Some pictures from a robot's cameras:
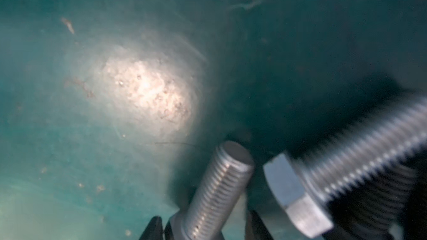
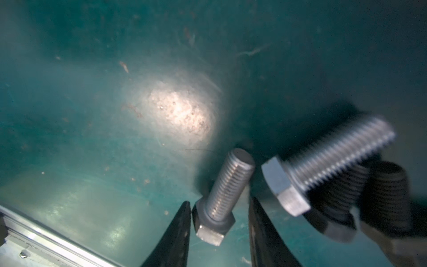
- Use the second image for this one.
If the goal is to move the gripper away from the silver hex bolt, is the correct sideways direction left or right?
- Left.
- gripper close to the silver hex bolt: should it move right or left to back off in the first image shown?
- Left.
